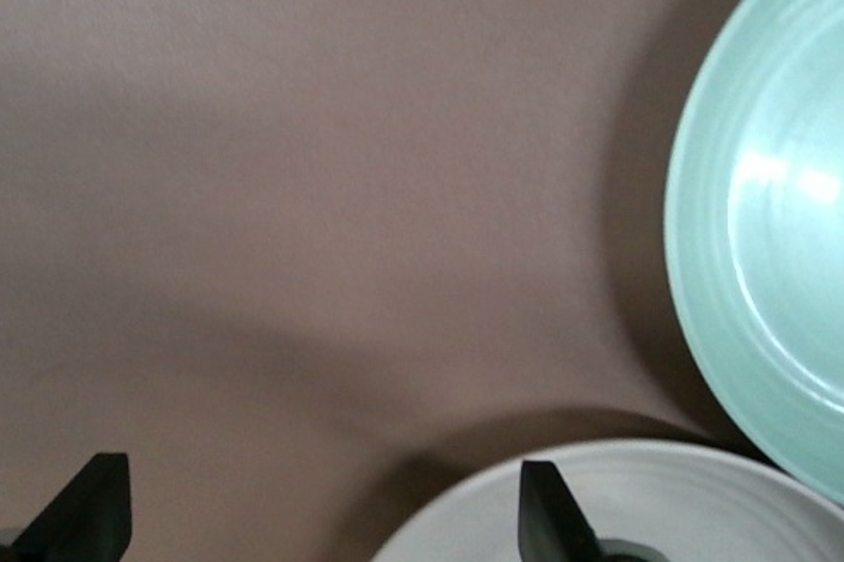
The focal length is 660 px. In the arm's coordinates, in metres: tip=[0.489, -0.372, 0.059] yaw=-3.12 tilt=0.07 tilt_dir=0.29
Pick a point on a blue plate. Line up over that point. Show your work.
Blue plate: pixel (790, 164)
Spot straight below the gripper: (351, 399)
Error right in the picture ≈ 0.137 m
Error up in the picture ≈ 0.078 m
Picture right, in the arm's axes = (cos(yaw), sin(yaw)) = (cos(-3.12), sin(-3.12)) = (-1.000, -0.022)
Picture up, in the arm's axes = (-sin(yaw), cos(yaw)) = (0.022, -1.000)
Move = error right × picture right + error up × picture up = 0.137 × (-1.000, -0.022) + 0.078 × (0.022, -1.000) = (-0.135, -0.081) m
New position = tip + move = (0.489, -0.372) + (-0.135, -0.081) = (0.354, -0.453) m
Length of the move = √((-0.135)² + (-0.081)²) = 0.157 m
Lined up to begin with (within 0.02 m)? 0.157 ≥ 0.02, so no
